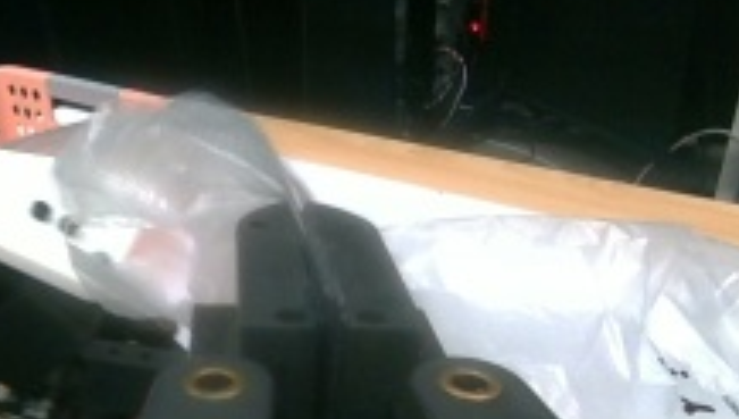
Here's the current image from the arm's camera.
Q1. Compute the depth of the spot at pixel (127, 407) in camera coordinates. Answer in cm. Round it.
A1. Approx. 22 cm

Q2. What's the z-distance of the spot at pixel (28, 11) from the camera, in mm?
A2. Approx. 1322 mm

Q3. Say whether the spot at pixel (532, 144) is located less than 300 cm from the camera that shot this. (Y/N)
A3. Y

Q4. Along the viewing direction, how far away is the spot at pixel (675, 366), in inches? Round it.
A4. Approx. 13 in

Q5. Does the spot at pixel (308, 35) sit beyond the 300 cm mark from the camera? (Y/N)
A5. N

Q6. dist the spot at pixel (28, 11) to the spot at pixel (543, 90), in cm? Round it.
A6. Approx. 136 cm

